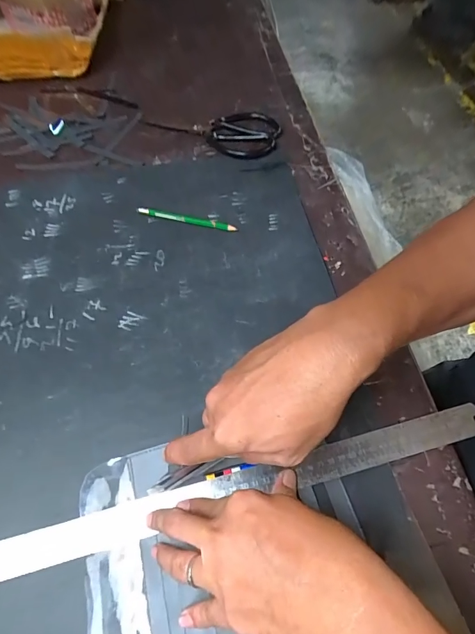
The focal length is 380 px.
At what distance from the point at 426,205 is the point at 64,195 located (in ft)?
5.084

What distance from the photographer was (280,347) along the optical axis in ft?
0.837

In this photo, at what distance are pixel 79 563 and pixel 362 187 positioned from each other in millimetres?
1452

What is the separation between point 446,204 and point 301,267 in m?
1.537

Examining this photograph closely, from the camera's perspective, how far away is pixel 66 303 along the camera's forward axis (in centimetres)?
44.2

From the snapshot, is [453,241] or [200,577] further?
[453,241]

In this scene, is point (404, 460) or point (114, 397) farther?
point (114, 397)

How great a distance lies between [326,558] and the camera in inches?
8.32

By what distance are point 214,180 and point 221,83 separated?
0.342 metres

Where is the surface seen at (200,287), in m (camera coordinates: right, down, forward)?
(-0.042, -0.034, 0.441)

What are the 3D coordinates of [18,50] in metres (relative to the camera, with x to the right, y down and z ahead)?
(-0.392, -0.477, 0.687)

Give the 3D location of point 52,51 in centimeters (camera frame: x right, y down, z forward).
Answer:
(-34.2, -49.2, 71.2)

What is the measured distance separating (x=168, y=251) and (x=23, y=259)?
187mm

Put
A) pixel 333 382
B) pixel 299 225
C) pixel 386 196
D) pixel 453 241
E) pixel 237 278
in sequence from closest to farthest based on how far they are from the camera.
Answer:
1. pixel 333 382
2. pixel 453 241
3. pixel 237 278
4. pixel 299 225
5. pixel 386 196

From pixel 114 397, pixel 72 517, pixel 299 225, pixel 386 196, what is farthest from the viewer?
pixel 386 196

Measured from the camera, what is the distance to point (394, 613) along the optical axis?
0.190 metres

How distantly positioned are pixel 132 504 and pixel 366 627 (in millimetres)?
207

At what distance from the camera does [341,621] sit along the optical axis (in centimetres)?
19.3

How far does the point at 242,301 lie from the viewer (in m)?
0.426

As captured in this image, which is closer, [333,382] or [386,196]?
[333,382]

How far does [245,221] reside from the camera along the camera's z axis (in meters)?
0.498

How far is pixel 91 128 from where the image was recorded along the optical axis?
0.645 metres

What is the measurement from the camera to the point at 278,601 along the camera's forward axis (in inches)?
8.29
